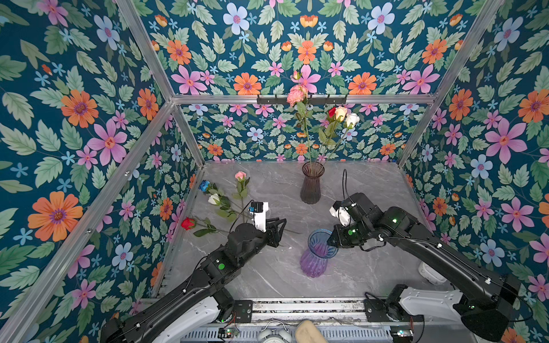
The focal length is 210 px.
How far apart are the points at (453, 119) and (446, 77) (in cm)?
17.5
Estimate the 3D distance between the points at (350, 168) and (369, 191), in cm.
17.8
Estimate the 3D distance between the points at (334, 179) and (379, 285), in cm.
54.8
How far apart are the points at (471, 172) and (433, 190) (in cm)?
22.6
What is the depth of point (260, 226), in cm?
63.6
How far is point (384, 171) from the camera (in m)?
1.191
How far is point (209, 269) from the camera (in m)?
0.533
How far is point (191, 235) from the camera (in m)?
0.942
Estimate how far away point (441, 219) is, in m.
0.952
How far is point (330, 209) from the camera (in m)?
0.698
